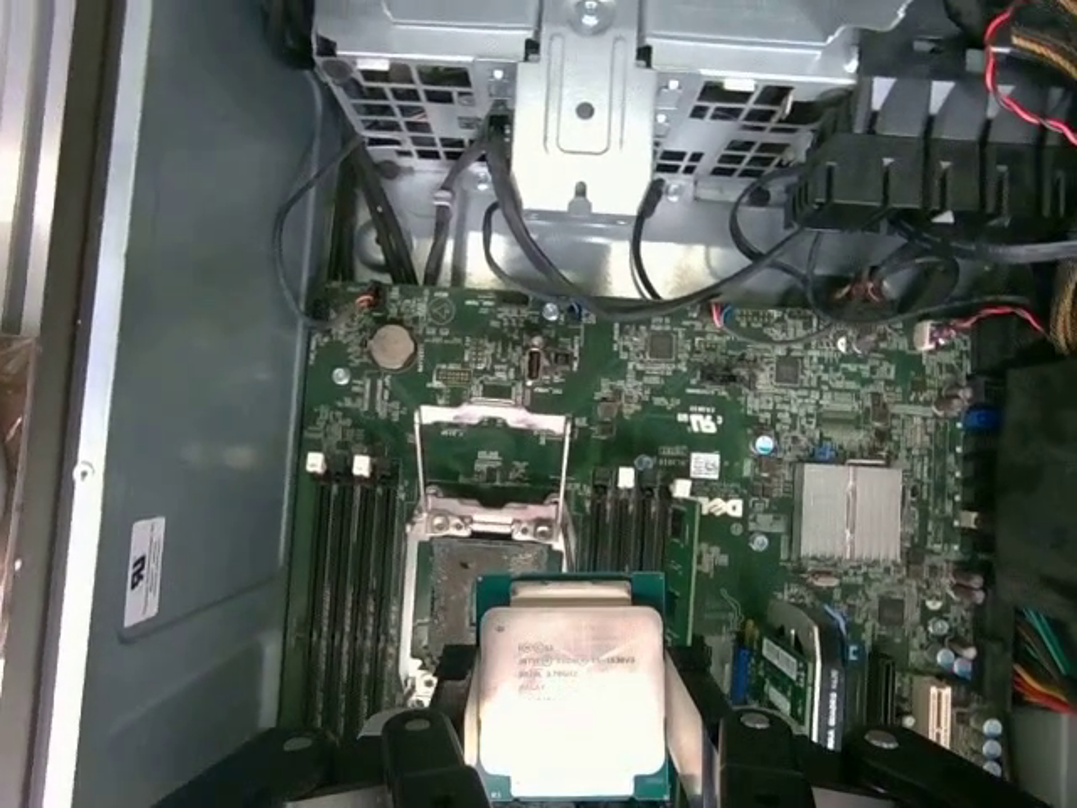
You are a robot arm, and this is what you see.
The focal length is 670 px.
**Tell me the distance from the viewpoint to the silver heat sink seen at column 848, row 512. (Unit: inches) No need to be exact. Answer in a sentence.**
Measured from the camera, the silver heat sink seen at column 848, row 512 is 11 inches away.

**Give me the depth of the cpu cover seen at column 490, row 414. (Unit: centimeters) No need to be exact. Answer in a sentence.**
The cpu cover seen at column 490, row 414 lies at roughly 30 centimeters from the camera.

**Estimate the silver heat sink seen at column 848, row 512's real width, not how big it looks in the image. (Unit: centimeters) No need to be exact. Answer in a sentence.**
To fit around the silver heat sink seen at column 848, row 512, the fingers should spread 5 centimeters.

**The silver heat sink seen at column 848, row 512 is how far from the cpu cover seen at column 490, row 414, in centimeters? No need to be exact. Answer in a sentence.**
The distance from the cpu cover seen at column 490, row 414 to the silver heat sink seen at column 848, row 512 is 16 centimeters.

